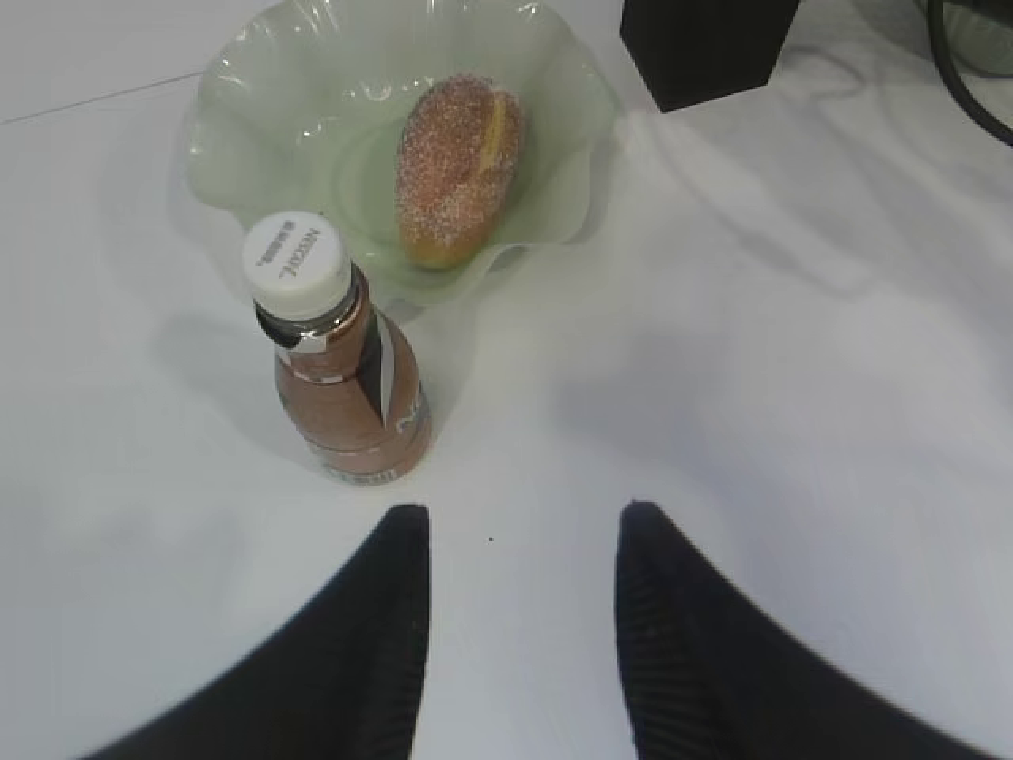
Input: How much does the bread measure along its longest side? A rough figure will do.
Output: 4 in.
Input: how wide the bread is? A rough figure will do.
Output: 2 in.
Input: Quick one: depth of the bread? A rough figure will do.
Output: 15 in.
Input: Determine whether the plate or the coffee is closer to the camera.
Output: The coffee.
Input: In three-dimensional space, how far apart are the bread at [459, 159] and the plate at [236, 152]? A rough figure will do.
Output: 5 in.
